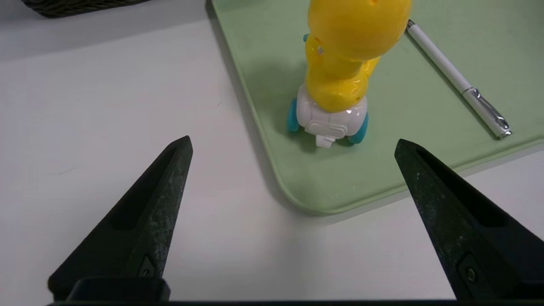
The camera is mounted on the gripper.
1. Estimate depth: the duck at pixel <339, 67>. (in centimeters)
It's 16 centimeters away.
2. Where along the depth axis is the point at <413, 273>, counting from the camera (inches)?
The depth is 7 inches.
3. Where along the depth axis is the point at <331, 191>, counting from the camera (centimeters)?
I'd estimate 19 centimeters.
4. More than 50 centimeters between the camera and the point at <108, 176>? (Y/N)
N.
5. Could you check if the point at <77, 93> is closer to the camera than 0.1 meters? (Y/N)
N.
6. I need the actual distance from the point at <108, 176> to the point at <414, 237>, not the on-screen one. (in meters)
Straight line: 0.22 meters.
